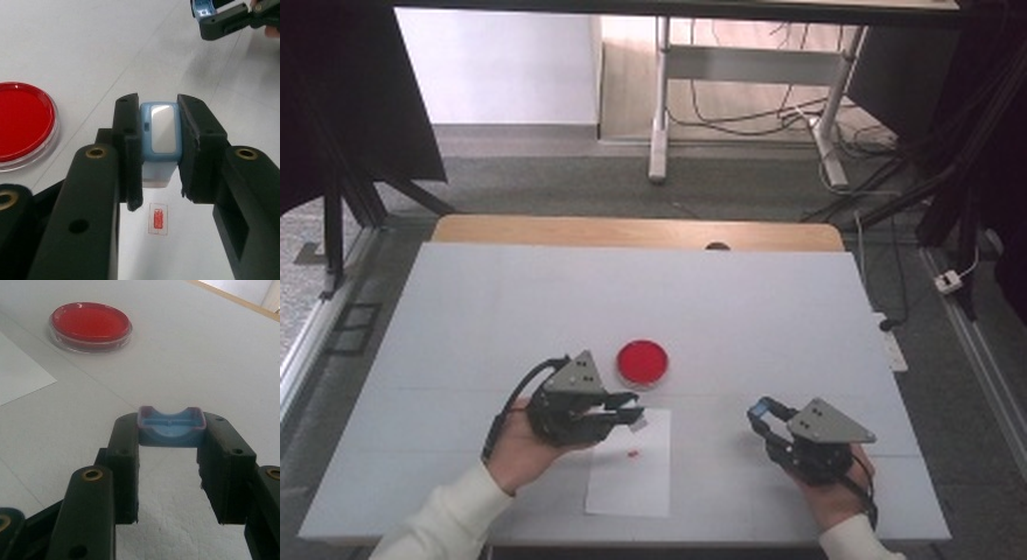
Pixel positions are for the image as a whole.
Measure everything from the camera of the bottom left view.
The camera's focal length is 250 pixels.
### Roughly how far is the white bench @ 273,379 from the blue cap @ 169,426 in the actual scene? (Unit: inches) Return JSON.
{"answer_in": 8.5}

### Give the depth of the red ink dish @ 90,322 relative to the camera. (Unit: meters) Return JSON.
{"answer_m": 0.249}

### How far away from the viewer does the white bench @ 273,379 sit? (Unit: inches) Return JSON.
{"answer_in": 9.9}

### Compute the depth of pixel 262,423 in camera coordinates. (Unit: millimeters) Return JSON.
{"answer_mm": 203}

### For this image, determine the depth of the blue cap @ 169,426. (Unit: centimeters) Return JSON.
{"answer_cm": 8.1}

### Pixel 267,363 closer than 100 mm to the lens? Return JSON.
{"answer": false}

